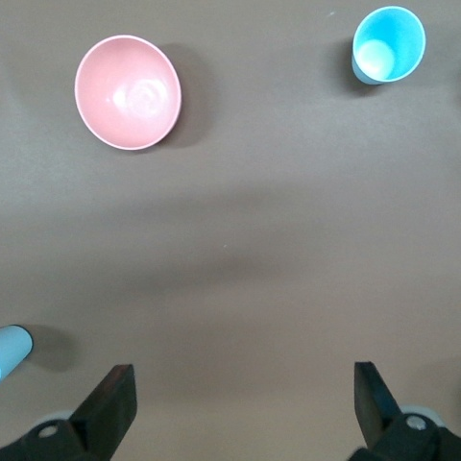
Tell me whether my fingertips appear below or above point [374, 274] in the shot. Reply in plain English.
The fingertips appear below point [374, 274] in the shot.
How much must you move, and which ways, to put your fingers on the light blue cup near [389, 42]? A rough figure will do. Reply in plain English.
To get to the light blue cup near [389, 42]: 16 cm right, 26 cm up and 33 cm forward.
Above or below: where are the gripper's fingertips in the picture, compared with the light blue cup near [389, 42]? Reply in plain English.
The gripper's fingertips appear below the light blue cup near [389, 42] in the picture.
